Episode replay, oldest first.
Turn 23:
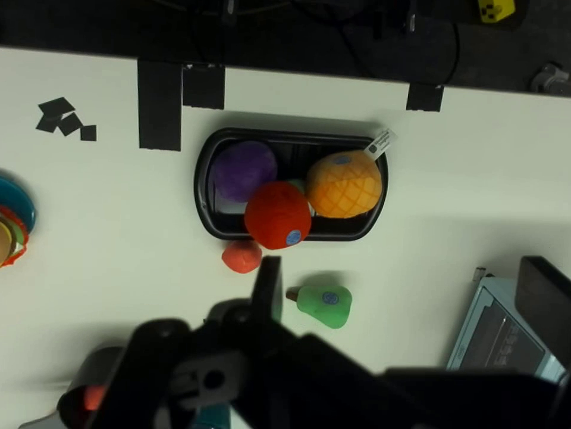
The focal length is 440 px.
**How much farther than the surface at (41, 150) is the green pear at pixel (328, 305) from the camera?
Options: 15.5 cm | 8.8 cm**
8.8 cm

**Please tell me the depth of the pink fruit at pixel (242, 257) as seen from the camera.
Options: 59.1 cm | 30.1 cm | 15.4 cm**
59.1 cm

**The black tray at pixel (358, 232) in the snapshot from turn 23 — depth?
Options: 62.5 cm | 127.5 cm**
62.5 cm

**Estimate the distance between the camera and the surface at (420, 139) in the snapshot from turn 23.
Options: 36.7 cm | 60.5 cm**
60.5 cm

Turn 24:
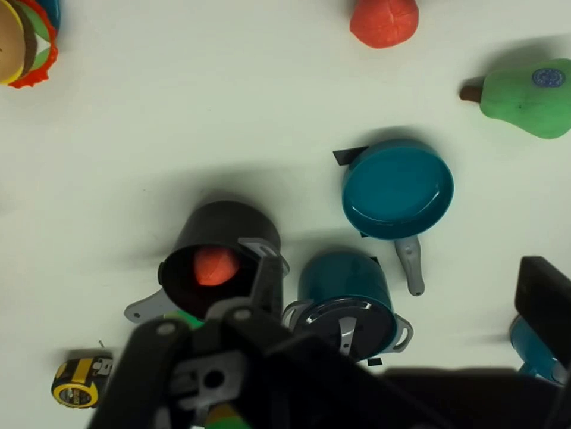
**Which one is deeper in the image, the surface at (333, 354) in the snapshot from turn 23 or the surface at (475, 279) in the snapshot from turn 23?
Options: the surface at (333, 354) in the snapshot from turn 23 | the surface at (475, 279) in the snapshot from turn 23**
the surface at (475, 279) in the snapshot from turn 23

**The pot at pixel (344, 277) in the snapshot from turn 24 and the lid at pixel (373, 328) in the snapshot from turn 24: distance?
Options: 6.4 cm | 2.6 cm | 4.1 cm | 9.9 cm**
6.4 cm

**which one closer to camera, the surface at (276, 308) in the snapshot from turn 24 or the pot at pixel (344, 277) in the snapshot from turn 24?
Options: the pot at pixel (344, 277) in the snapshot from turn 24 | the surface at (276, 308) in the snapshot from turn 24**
the surface at (276, 308) in the snapshot from turn 24

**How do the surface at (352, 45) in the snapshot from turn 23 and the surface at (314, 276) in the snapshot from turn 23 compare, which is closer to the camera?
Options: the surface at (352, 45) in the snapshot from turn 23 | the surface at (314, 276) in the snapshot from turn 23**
the surface at (314, 276) in the snapshot from turn 23

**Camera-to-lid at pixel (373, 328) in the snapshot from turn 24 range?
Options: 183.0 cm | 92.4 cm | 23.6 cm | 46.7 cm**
46.7 cm

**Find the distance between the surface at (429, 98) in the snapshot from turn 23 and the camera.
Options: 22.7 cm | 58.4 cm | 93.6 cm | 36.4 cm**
58.4 cm

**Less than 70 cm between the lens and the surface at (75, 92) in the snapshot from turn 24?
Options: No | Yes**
Yes

